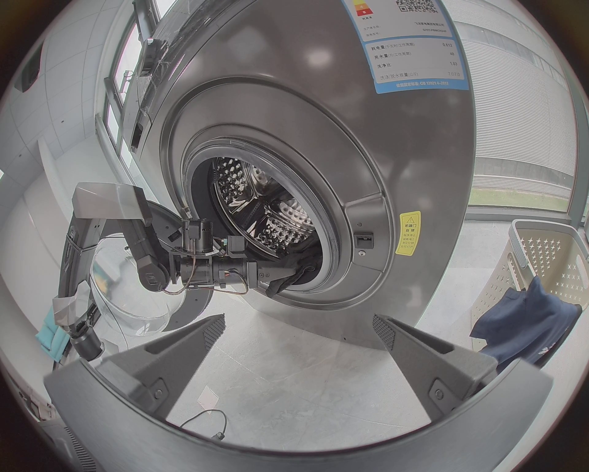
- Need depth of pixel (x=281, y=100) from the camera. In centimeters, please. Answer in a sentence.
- Pixel (x=281, y=100) has a depth from the camera of 10.8 cm.
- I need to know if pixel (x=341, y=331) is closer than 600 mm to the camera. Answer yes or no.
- Yes
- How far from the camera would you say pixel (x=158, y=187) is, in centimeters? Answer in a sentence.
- The distance between the lens and pixel (x=158, y=187) is 32.3 cm.
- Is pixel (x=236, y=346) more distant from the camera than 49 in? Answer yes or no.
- No
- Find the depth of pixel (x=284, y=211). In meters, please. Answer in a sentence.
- In camera coordinates, pixel (x=284, y=211) has a depth of 0.618 m.
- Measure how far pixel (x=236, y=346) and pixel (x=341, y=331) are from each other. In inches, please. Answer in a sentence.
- The straight-line distance between pixel (x=236, y=346) and pixel (x=341, y=331) is 18.0 in.
